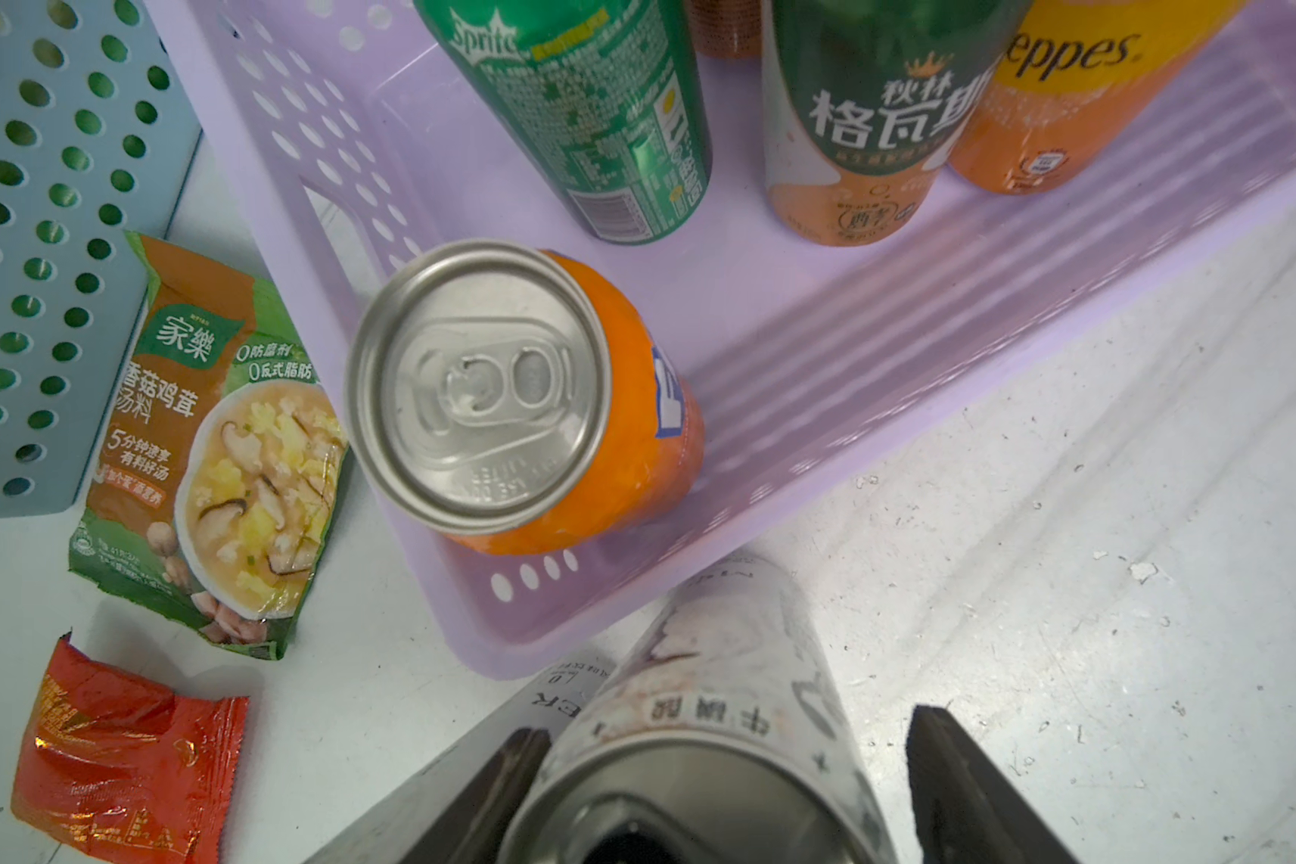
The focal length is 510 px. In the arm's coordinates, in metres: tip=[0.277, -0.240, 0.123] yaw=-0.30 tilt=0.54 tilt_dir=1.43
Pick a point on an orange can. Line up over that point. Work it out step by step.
Orange can: at (522, 393)
Going straight down, the gripper lands at: (702, 744)
Gap right in the picture ≈ -0.035 m
Gap up in the picture ≈ 0.061 m
Picture right, in the arm's axes = (cos(yaw), sin(yaw)) = (cos(-0.30), sin(-0.30)) = (0.955, -0.296)
Picture up, in the arm's axes = (-sin(yaw), cos(yaw)) = (0.296, 0.955)
Move = gap right · picture right + gap up · picture up = -0.035 · (0.955, -0.296) + 0.061 · (0.296, 0.955) = (-0.015, 0.069) m
Target = tip + move = (0.277, -0.240) + (-0.015, 0.069) = (0.262, -0.171) m
Length of the move = √((-0.015)² + 0.069²) = 0.071 m
Lined up before the move (within 0.02 m)? 0.071 ≥ 0.02, so no
